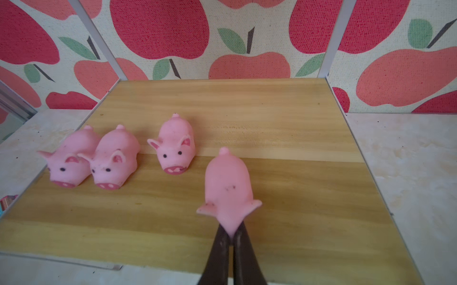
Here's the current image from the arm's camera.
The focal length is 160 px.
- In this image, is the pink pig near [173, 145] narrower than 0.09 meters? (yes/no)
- Yes.
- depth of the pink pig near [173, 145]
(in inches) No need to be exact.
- 5 inches.
